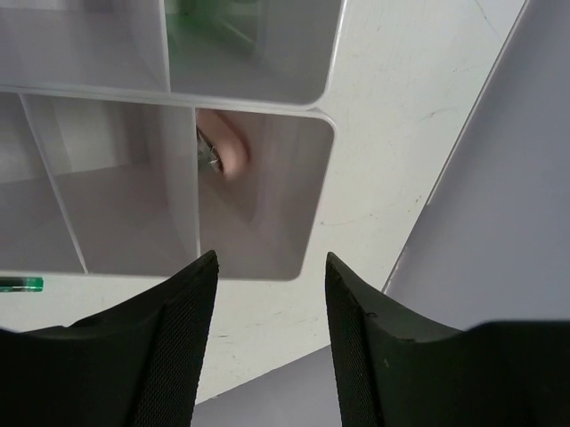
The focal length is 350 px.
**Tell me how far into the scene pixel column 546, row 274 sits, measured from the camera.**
39.5 cm.

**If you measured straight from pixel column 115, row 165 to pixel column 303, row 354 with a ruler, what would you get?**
48.9 cm.

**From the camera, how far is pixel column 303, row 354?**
61.1 cm.

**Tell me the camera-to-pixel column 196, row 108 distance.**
11.8 cm.

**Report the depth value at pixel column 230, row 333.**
44.8 cm.

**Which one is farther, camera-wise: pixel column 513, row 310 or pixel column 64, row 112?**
Pixel column 513, row 310.

